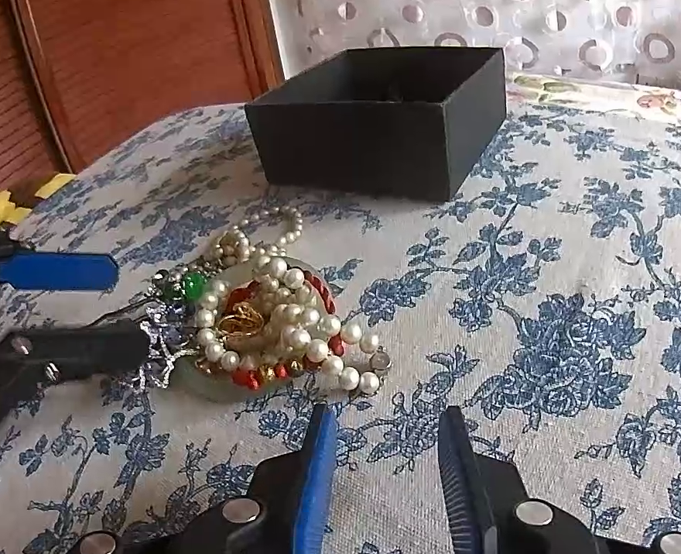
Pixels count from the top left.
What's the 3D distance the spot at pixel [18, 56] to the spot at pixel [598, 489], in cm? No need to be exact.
111 centimetres
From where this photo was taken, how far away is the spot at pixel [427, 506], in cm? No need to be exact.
13 centimetres
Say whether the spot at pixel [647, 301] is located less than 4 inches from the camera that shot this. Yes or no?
no
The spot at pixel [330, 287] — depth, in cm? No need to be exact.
22 centimetres
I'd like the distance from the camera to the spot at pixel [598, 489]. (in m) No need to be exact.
0.12 metres
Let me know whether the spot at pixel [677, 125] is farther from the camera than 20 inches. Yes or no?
no
